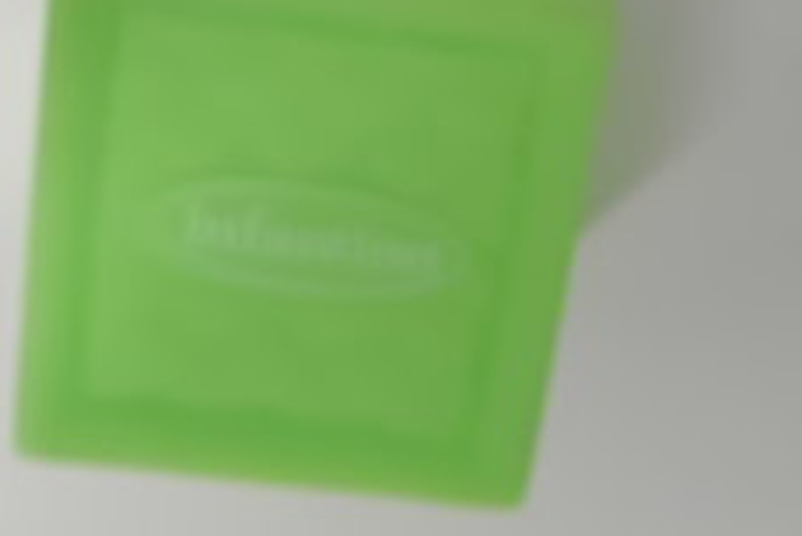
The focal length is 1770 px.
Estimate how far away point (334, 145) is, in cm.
17.2
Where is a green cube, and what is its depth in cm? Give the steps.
Pixel: (320, 127)
Edges: (40, 153), (583, 213)
Size in the image = sqrt((583 - 40)^2 + (213 - 153)^2) = 546 px
True size ≈ 5.3 cm
Depth = focal length * true size / size in the image = 1770 * 5.3 / 546 = 17.2 cm
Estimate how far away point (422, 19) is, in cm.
16.9
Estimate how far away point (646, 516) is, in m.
0.24
